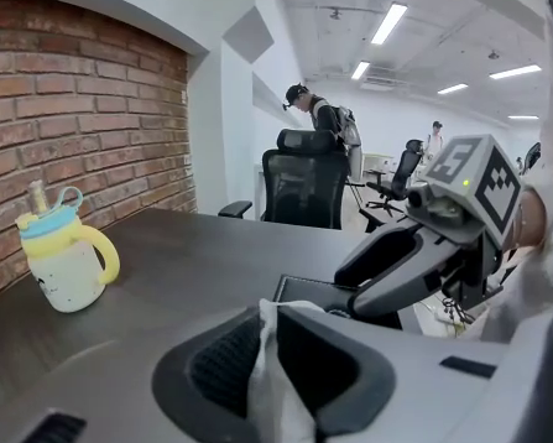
The point at (297, 230) sits 51.7 cm from the camera.
Along the camera's viewing axis, the point at (417, 229) is 17.0 cm out.
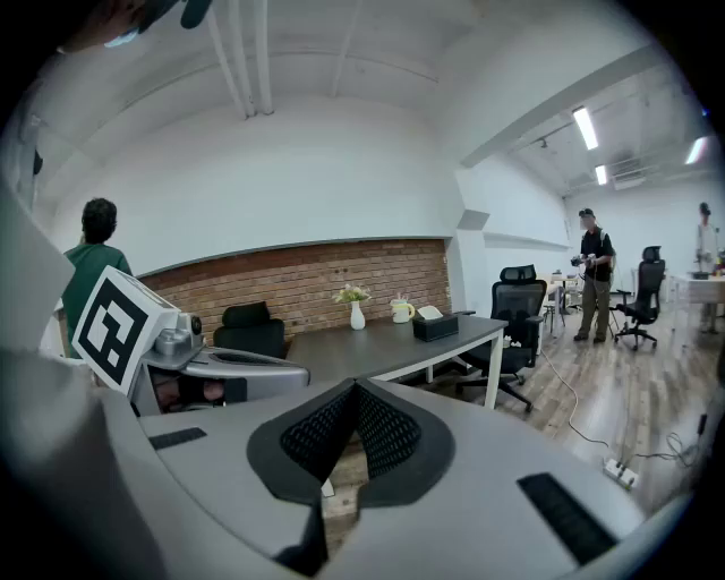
The tissue box at (434, 326) sits 77.0 cm from the camera.
Along the camera's viewing axis, the point at (239, 224) is 101.7 cm out.
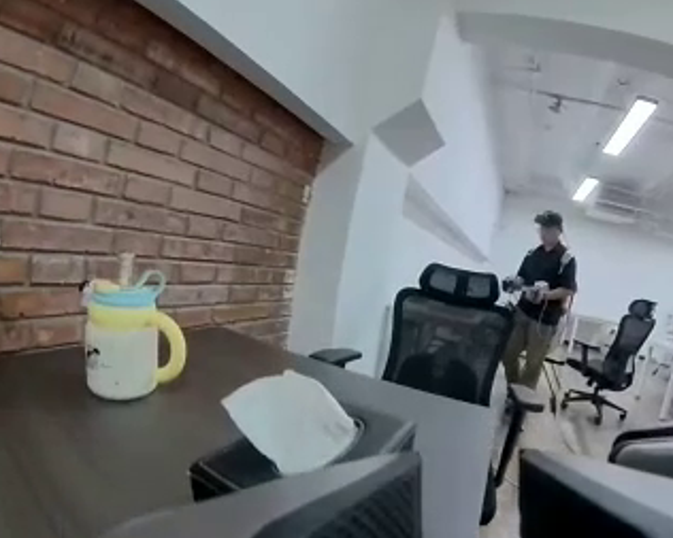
The box at (263, 464) sits 25.0 cm from the camera.
Along the camera's viewing axis, the point at (467, 456) is 42.0 cm out.
